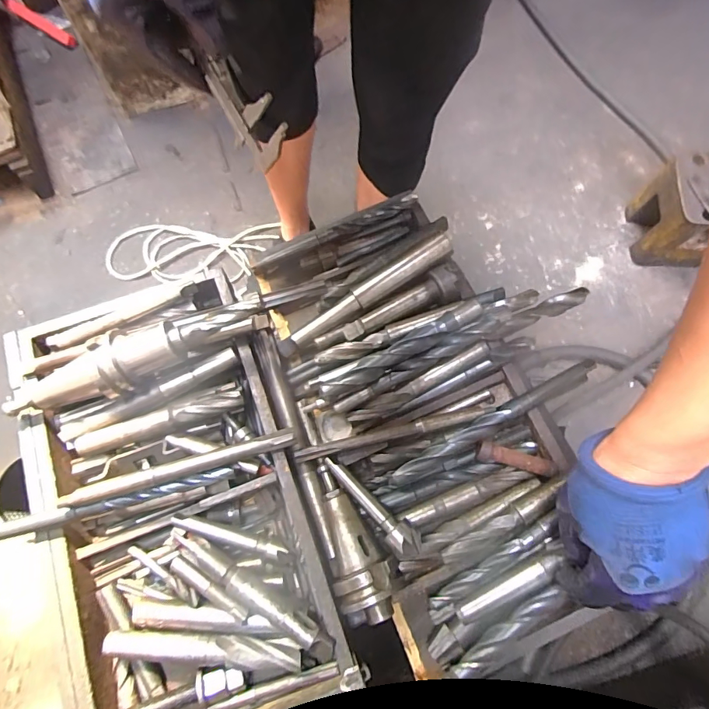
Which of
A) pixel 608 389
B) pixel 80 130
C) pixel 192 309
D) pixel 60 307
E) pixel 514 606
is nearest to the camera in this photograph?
pixel 514 606

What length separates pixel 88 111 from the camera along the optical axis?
1079mm

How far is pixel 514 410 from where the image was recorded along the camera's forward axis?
42.6 centimetres

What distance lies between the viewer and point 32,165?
3.107 feet

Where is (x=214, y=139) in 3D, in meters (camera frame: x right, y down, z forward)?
(-0.349, -0.537, 1.077)

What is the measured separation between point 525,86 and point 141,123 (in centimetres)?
99.7

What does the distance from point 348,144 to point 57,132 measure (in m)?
0.718

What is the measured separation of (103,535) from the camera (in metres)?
0.422

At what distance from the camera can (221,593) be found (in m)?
0.377

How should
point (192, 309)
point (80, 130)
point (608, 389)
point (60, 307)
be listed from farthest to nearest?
point (80, 130), point (60, 307), point (608, 389), point (192, 309)

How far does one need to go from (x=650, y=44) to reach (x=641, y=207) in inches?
23.56

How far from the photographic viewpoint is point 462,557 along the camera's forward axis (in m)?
0.391

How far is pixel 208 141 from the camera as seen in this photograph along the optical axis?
1.075m

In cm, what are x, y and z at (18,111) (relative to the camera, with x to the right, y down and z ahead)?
(-76.2, -55.1, 97.7)

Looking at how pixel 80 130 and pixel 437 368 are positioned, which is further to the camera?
pixel 80 130

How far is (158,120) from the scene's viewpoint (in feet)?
3.556

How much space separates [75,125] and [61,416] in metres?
0.990

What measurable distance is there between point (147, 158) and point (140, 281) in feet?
1.061

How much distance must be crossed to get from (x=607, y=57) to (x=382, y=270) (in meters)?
1.213

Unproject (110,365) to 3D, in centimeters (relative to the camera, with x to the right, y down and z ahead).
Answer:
(-21.5, 1.0, 38.0)

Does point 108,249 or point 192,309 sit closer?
point 192,309

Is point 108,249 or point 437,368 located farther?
point 108,249

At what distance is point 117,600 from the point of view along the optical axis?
0.392 metres
